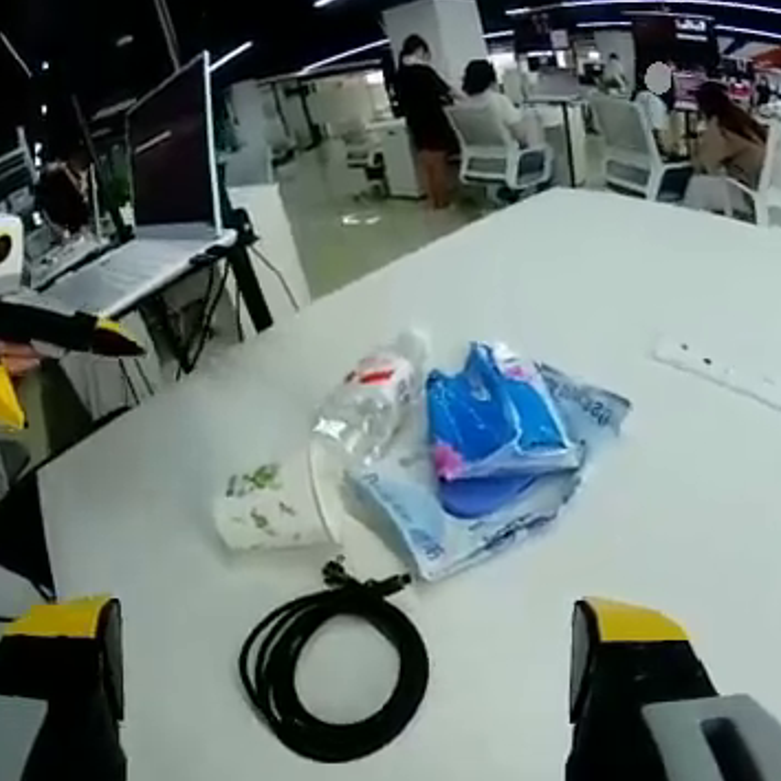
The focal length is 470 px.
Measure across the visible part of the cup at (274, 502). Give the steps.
Actual size ≈ 5.9 cm
Edges: (271, 462), (279, 547)
Size in pixels = sqrt((279 - 271)^2 + (547 - 462)^2) = 85 px
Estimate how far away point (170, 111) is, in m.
0.521
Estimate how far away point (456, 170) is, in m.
3.254
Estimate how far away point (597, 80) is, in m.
2.307
